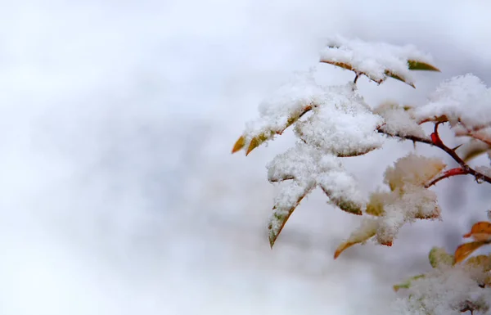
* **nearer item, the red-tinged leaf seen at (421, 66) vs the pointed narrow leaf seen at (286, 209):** the pointed narrow leaf
